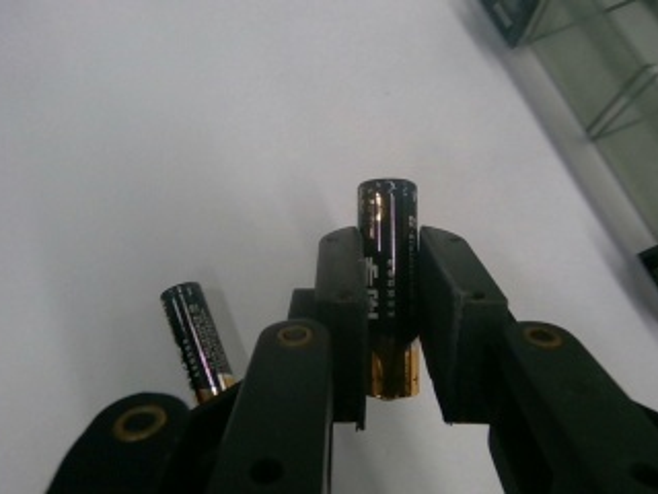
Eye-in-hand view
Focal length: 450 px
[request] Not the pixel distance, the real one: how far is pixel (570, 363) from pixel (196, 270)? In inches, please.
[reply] 5.3
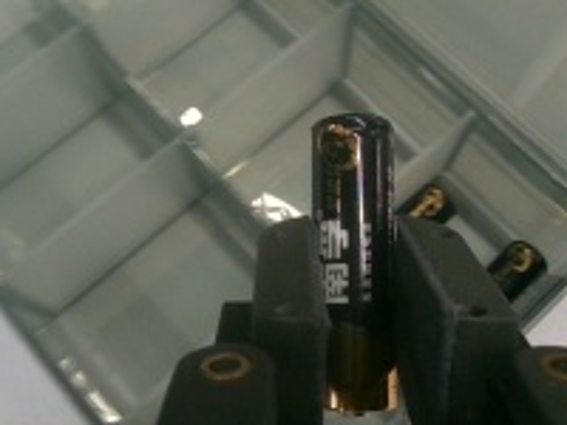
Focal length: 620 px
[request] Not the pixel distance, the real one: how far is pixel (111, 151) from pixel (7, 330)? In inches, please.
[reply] 2.6
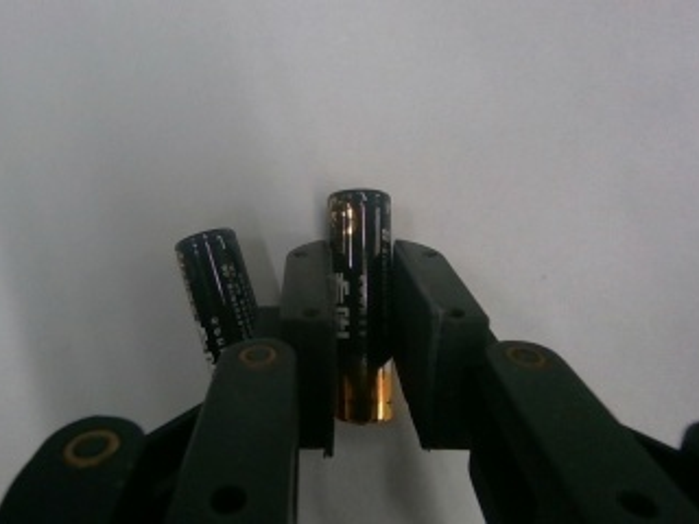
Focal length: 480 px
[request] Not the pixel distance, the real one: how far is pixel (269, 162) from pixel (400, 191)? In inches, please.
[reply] 1.3
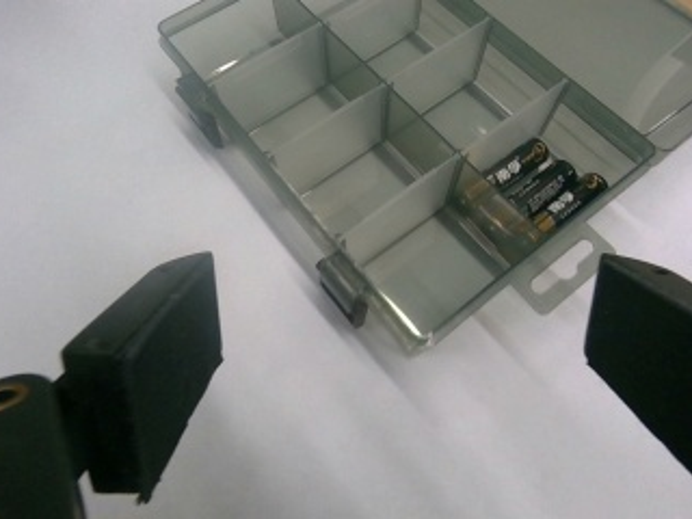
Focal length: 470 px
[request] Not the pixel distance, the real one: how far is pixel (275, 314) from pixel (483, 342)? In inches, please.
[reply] 3.6
